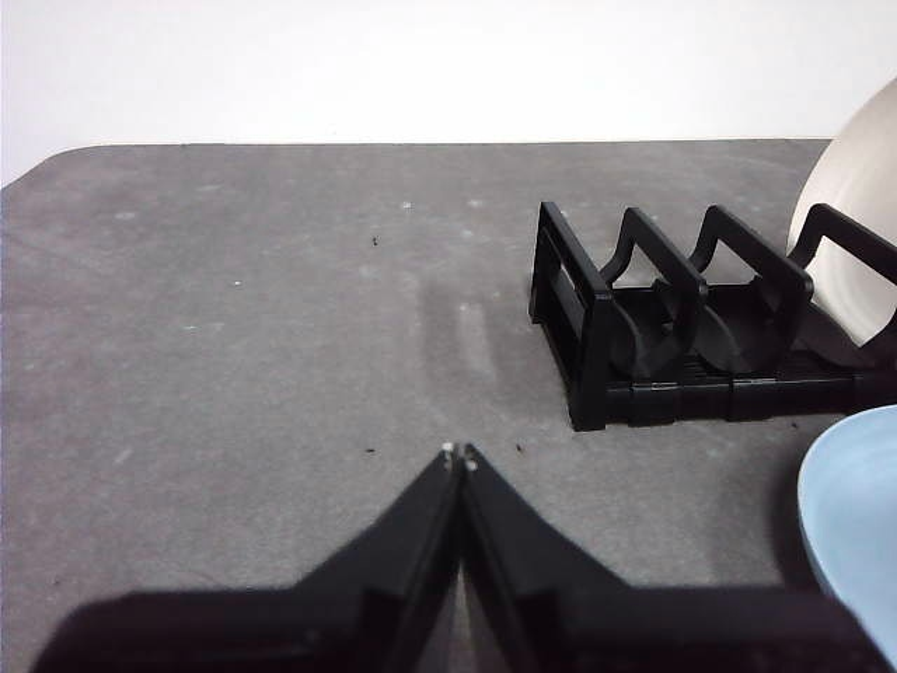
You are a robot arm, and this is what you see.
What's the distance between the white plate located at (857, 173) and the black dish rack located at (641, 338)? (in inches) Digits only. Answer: 7.9
